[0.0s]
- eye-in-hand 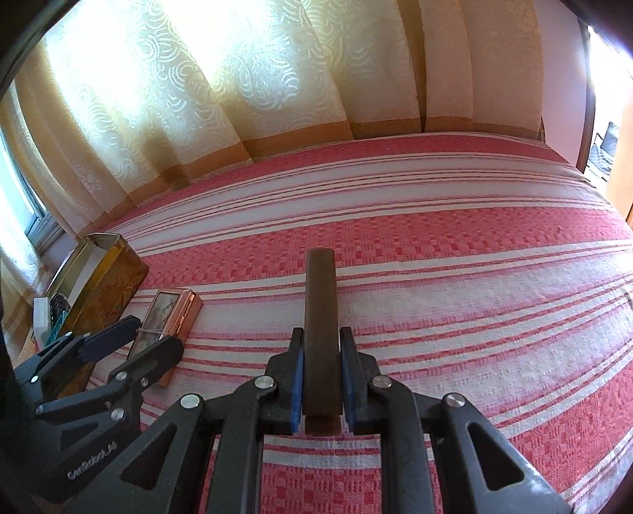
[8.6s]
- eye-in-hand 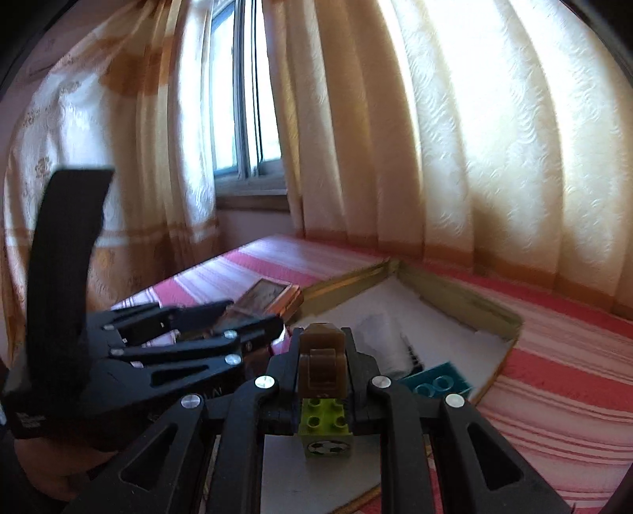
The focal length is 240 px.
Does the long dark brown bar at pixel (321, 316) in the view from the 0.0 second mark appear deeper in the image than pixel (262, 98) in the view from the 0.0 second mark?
Nope.
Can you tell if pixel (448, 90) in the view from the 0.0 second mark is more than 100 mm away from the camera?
Yep.
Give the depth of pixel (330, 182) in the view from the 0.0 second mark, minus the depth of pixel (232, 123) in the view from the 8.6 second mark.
-530 mm.
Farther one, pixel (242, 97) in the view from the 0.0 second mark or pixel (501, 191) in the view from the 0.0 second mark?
Pixel (242, 97) in the view from the 0.0 second mark.
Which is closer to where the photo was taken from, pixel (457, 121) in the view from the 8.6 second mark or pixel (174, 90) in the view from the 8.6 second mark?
Pixel (457, 121) in the view from the 8.6 second mark.
